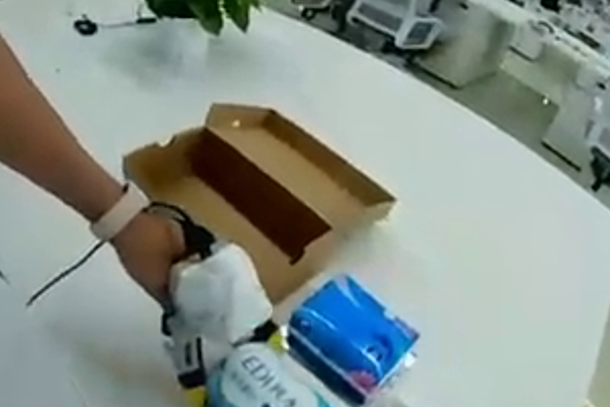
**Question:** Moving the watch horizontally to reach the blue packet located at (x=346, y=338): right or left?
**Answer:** right

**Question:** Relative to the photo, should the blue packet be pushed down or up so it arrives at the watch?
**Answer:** up

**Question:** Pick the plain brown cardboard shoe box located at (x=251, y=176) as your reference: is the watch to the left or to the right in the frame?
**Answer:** left

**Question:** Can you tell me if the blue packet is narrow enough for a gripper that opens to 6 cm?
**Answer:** no

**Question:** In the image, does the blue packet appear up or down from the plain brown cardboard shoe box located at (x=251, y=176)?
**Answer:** down

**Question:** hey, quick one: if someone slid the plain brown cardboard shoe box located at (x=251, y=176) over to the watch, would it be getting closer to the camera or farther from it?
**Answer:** closer

